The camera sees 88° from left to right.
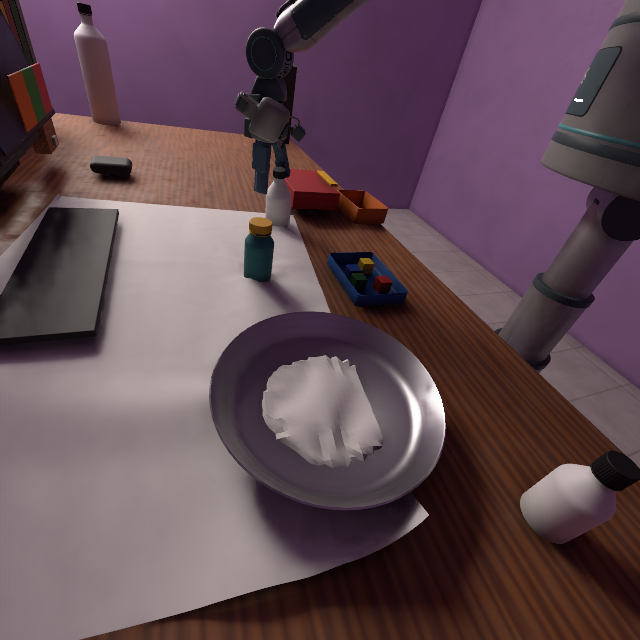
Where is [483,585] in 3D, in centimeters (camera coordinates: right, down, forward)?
(16.4, 26.7, 33.1)

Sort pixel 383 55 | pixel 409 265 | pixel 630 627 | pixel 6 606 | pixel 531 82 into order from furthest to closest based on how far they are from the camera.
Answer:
pixel 383 55, pixel 531 82, pixel 409 265, pixel 630 627, pixel 6 606

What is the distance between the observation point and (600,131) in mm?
511

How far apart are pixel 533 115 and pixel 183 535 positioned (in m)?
2.945

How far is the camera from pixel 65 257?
1.907 feet

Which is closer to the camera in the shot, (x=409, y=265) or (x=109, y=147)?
(x=409, y=265)

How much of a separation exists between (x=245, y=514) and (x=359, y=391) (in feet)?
0.713

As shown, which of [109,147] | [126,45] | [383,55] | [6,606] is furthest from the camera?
[383,55]

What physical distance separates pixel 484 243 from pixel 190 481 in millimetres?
2869

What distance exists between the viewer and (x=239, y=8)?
2069mm

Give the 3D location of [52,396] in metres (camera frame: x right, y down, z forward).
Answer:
(-0.322, 0.092, 0.396)

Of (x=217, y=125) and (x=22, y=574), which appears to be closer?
(x=22, y=574)

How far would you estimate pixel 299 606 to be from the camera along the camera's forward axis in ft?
0.965

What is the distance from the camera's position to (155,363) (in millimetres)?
469

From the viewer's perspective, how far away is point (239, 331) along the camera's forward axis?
0.539 m

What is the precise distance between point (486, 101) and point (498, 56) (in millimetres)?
279

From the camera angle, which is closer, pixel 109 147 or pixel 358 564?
pixel 358 564

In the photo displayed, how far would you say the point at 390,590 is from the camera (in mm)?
315

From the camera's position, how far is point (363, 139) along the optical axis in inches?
112.93

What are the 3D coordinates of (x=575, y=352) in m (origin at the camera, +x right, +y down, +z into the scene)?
(1.556, 0.198, 2.006)

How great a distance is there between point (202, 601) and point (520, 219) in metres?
2.784

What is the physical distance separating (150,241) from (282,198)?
1.069 feet

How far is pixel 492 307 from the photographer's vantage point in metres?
2.245
